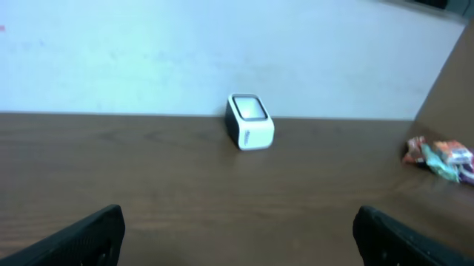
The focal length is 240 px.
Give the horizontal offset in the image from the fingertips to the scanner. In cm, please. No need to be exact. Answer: About 2cm right.
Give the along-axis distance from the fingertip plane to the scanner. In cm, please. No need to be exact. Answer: Looks like 40cm.
